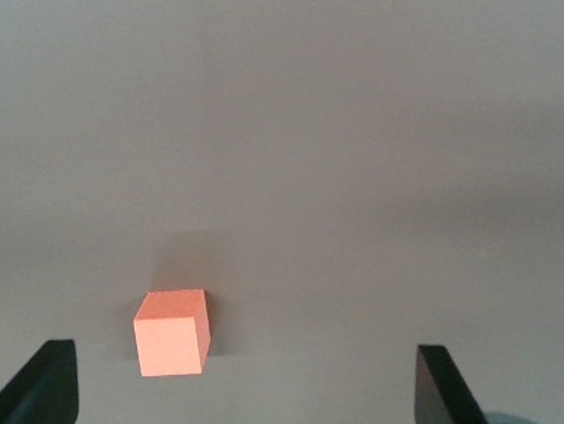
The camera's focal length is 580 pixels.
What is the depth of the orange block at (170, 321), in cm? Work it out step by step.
Real span ≈ 8.2 cm
Endpoints: (169, 292), (173, 374)
Span in the image = √((173 - 169)² + (374 - 292)²) = 82 px
Distance = focal length · real span / span in the image = 580 · 8.2 / 82 = 58.0 cm
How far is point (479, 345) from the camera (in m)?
0.63
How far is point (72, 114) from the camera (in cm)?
56.7
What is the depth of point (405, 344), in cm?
63.0
